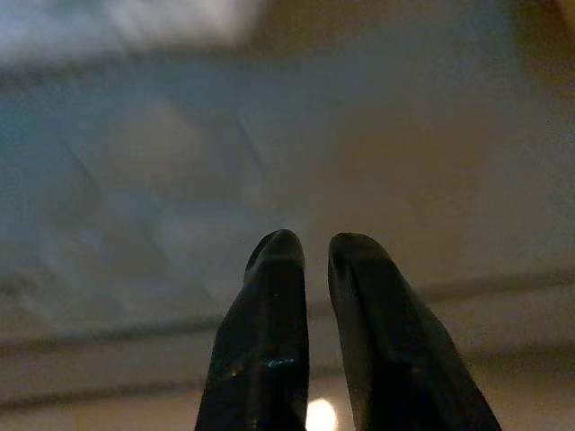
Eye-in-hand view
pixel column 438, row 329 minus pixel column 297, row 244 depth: -3 cm
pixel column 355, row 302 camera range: 7 cm
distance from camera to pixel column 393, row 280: 7 cm
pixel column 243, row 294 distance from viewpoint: 7 cm
